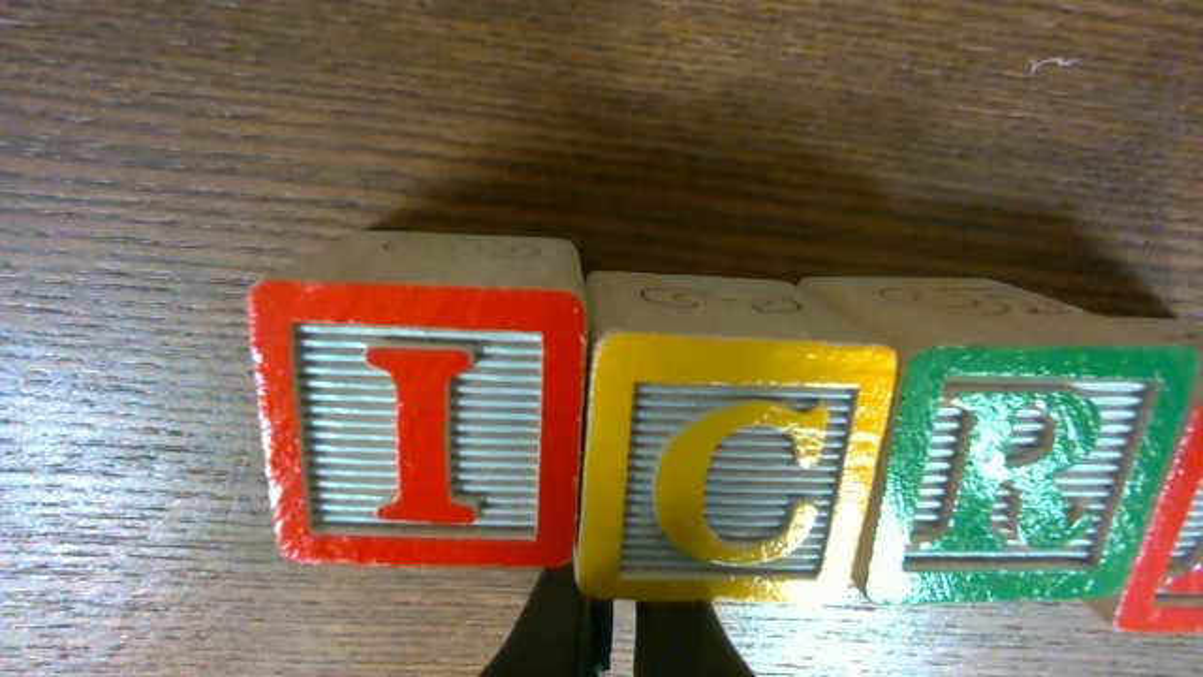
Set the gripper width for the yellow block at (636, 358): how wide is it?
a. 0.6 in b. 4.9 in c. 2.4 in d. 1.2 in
d

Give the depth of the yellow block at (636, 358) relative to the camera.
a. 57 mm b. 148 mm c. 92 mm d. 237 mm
a

